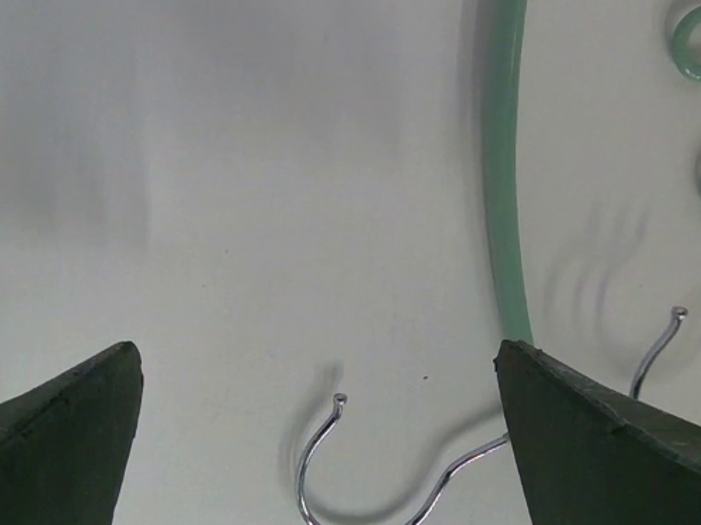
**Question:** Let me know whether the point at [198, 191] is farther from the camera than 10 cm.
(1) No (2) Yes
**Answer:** (2) Yes

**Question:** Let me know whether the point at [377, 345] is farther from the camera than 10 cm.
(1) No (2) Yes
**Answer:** (2) Yes

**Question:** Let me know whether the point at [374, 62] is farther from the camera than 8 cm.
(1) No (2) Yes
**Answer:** (2) Yes

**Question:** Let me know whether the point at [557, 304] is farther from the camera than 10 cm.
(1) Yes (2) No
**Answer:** (1) Yes

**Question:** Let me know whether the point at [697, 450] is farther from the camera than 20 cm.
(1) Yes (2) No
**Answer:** (2) No

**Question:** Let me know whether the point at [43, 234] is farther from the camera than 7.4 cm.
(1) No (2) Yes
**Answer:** (2) Yes

